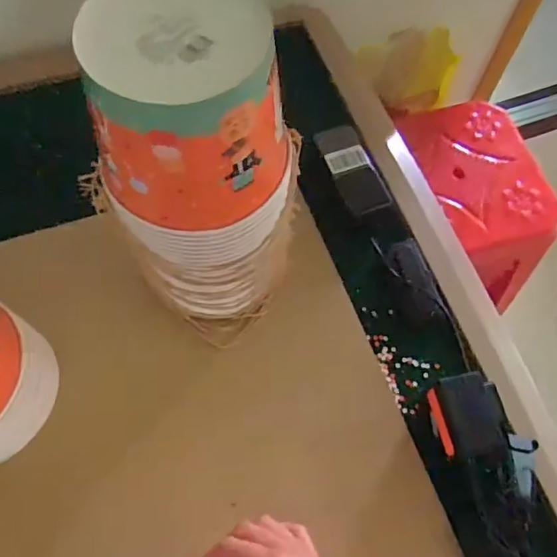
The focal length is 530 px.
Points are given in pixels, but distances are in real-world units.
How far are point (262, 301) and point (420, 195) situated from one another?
25.9 cm

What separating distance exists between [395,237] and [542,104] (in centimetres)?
181.8

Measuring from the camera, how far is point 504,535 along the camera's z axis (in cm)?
50.3

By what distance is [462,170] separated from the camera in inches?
36.80

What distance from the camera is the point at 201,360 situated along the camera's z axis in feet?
2.03

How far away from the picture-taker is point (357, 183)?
65.6 cm

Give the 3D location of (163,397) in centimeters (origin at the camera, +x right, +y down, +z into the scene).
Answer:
(-13.3, 13.7, 61.6)

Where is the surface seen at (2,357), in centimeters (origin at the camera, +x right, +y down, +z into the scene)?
(-24.8, 7.2, 47.9)

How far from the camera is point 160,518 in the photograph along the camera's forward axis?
23.09 inches

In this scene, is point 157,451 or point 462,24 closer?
point 157,451

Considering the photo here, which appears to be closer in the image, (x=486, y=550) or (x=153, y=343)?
(x=486, y=550)

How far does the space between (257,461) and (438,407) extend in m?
0.21

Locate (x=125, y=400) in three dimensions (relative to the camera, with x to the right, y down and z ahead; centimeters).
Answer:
(-17.7, 14.1, 61.3)

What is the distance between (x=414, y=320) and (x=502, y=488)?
19.8 cm

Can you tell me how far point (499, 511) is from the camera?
508mm

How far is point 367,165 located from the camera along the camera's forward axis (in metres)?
0.66

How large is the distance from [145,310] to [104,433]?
0.14 m

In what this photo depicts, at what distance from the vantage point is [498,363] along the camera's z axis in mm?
593

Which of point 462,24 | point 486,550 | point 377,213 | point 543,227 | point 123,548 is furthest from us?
point 462,24

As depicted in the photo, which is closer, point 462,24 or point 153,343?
point 153,343

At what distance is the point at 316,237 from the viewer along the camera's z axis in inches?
25.08

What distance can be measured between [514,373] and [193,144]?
0.44 m

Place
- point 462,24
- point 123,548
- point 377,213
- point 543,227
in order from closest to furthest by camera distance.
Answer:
point 123,548
point 377,213
point 543,227
point 462,24
